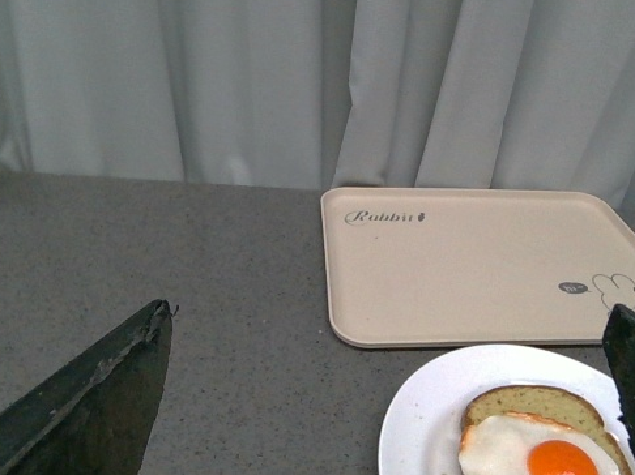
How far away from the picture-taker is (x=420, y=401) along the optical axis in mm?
391

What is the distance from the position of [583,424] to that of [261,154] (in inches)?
18.52

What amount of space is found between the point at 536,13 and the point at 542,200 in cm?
24.6

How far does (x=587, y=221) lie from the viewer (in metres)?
0.666

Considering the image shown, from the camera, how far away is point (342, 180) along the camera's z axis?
679 millimetres

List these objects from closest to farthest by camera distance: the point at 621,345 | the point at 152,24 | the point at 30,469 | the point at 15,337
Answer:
the point at 30,469 → the point at 621,345 → the point at 15,337 → the point at 152,24

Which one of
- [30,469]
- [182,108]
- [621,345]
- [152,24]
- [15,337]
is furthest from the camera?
[182,108]

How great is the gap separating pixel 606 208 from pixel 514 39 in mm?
269

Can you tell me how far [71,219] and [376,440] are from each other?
43.5cm

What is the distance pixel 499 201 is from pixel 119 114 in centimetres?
50.1

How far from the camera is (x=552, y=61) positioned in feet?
1.921

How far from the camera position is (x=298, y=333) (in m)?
0.476

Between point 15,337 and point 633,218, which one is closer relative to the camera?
point 15,337

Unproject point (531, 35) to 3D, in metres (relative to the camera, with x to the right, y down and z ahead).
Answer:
(0.245, -0.232, 0.581)

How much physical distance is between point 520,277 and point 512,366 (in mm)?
165

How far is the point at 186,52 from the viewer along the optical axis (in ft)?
1.966

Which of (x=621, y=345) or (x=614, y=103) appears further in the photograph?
(x=614, y=103)

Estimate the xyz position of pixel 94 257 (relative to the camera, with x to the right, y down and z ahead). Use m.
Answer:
(-0.234, 0.021, 0.556)

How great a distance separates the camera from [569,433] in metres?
0.340

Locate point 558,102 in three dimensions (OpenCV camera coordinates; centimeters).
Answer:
(29.2, -16.4, 61.5)

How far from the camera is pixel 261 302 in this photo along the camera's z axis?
50.9 centimetres

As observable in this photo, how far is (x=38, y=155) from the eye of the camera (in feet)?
2.238
